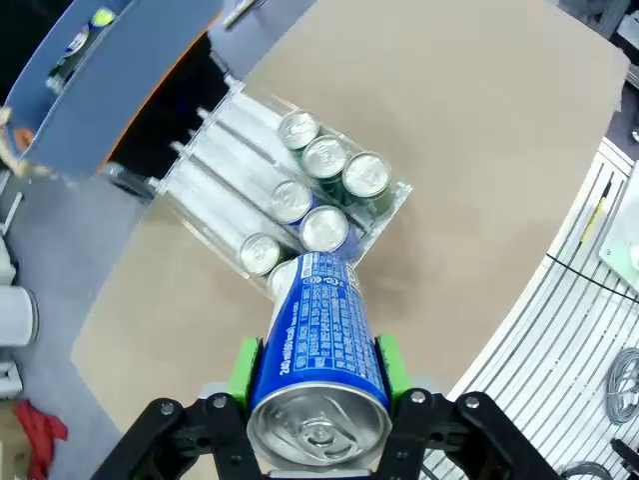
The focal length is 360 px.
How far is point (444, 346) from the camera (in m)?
0.471
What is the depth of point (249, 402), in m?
0.107
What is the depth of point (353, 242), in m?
0.438
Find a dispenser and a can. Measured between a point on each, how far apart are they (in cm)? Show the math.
Dispenser: pixel (215, 150), depth ≈ 59.9 cm
Can: pixel (318, 345), depth ≈ 11.6 cm
Gap in the image plane ≈ 26.9 cm
Depth gap = 59.9 - 11.6 = 48.3 cm
Total distance = √(gap in the image plane² + depth gap²) = √(26.9² + 48.3²) = 55.3 cm
